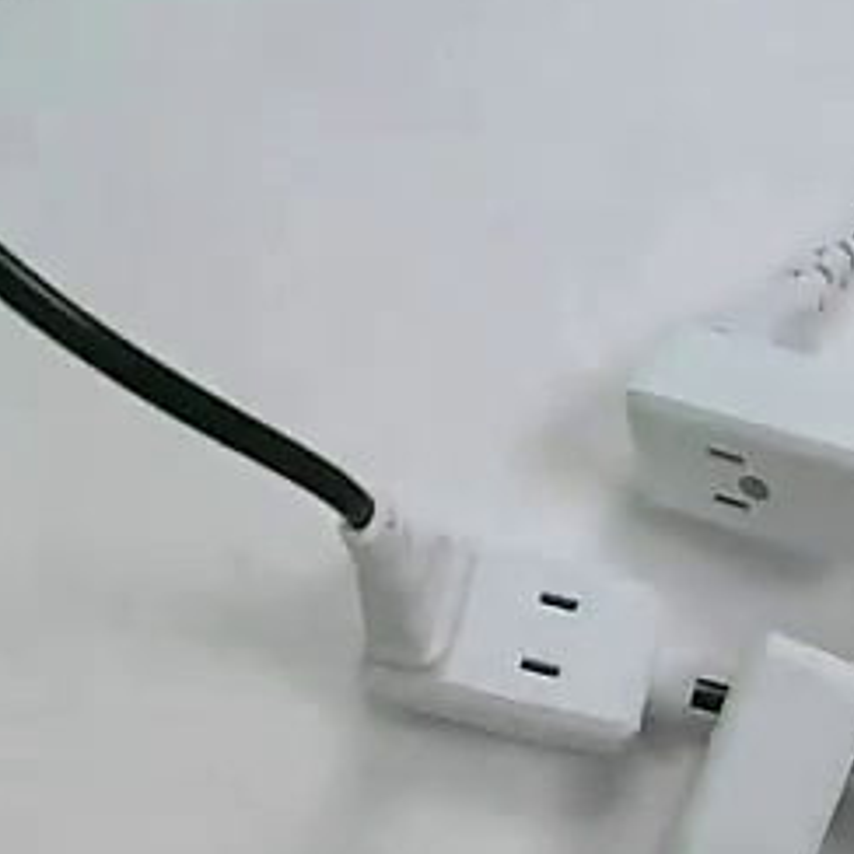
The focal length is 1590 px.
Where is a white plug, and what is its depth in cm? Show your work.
Location: (523, 645)
Endpoints: (471, 722), (518, 550)
Span in the image = √((518 - 471)² + (722 - 550)²) = 178 px
Physical span ≈ 2.9 cm
Distance = focal length · physical span / span in the image = 1590 · 2.9 / 178 = 25.9 cm
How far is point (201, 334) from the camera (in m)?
0.278
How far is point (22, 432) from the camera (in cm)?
28.2
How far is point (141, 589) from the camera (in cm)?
27.0
